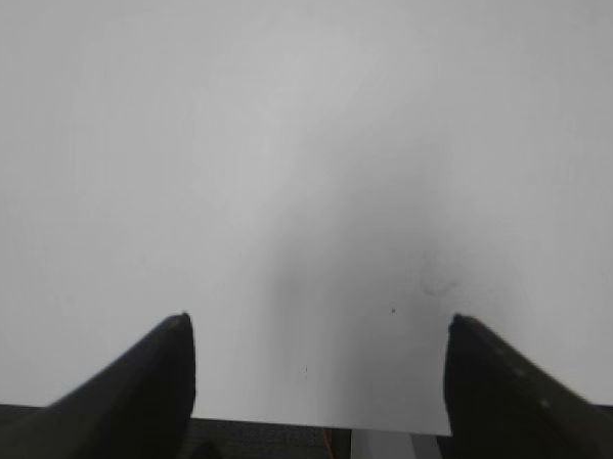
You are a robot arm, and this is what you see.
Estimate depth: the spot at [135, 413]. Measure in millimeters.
85 millimetres

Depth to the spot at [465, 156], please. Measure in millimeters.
268 millimetres

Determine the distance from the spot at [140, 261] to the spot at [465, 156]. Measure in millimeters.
196 millimetres

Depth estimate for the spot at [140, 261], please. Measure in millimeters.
302 millimetres

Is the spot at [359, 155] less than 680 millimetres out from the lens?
yes

